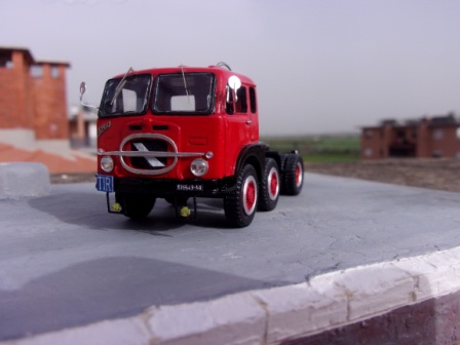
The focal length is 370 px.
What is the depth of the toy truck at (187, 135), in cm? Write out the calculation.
Opposite edges: (97, 159), (302, 159)
Physical size ≈ 10.7 cm
Size in pixels = 302 − 97 = 205 px
Depth = focal length × physical size / size in pixels = 370 × 10.7 / 205 = 19.3 cm
